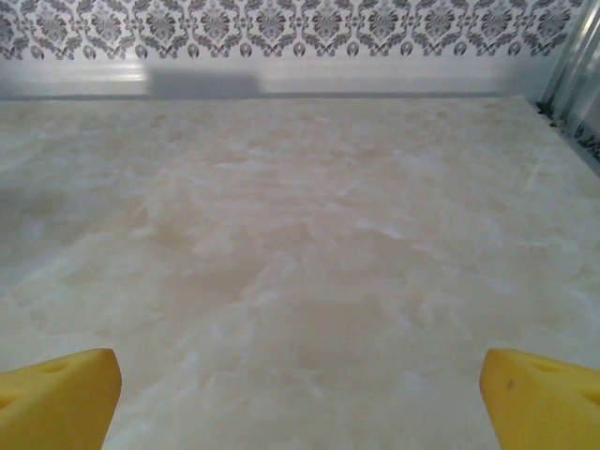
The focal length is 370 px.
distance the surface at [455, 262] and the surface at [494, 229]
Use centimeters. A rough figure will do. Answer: The distance is about 5 centimeters.
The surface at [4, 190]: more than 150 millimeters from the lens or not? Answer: Yep
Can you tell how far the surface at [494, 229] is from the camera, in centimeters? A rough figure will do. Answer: Approximately 26 centimeters.
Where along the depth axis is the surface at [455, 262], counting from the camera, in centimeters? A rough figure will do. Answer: Somewhere near 24 centimeters.
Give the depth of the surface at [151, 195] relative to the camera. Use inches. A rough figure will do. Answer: Maybe 12 inches.
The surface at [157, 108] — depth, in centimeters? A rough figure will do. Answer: Estimated at 40 centimeters.
